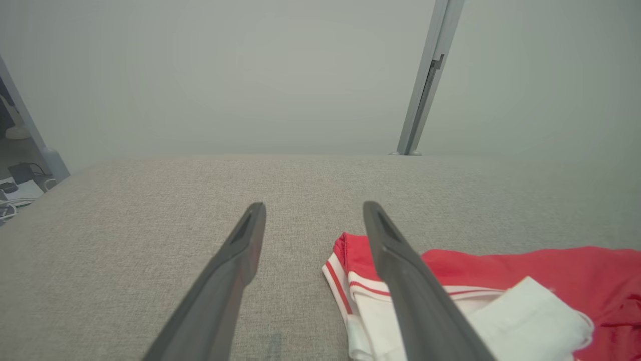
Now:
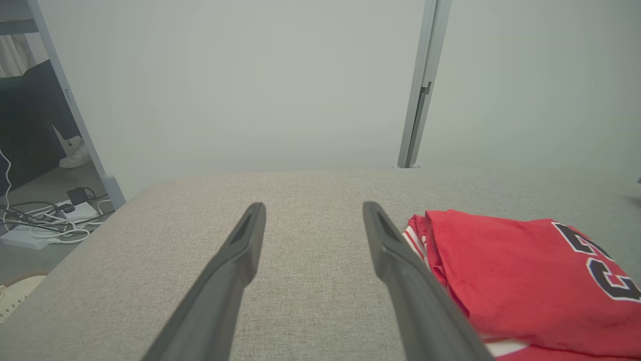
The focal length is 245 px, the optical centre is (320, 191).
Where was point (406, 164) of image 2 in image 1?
[406, 151]
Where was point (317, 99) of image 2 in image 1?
[308, 65]
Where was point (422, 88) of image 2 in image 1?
[433, 61]
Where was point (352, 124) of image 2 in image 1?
[349, 100]
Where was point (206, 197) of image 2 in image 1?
[153, 187]
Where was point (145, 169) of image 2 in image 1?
[95, 144]
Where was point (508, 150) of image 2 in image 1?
[516, 140]
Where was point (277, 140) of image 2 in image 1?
[258, 115]
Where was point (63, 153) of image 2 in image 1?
[11, 121]
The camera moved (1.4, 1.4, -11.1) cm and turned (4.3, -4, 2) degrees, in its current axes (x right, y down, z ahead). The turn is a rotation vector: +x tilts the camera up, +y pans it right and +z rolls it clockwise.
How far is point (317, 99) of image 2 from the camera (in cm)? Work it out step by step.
Match in image 1: (308, 65)
Lens distortion: small
Corrected for the turn = (308, 65) rotated by (-4.3, 4, -2) degrees = (321, 88)
Disparity in y = 88 − 99 = -11 px
Pixels from centre = 88 − 191 = -103 px
Depth = (focal length × move down − pixels from centre × move ahead) / disparity = (245 × 1.4 − (-103) × (-11.1)) / (-11) = (343 − 1143.3) / (-11) = -800.3 / (-11) = 72.8 cm
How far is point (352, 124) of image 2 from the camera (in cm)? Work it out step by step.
Match in image 1: (349, 100)
Lens distortion: small
Corrected for the turn = (349, 100) rotated by (-4.3, 4, -2) degrees = (363, 118)
Disparity in x = 363 − 352 = 11 px
Pixels from centre = 363 − 320 = 43 px
Depth = (focal length × move right − pixels from centre × move ahead) / disparity = (245 × 1.4 − 43 × (-11.1)) / 11 = (343 − (-477.3)) / 11 = 820.3 / 11 = 74.6 cm
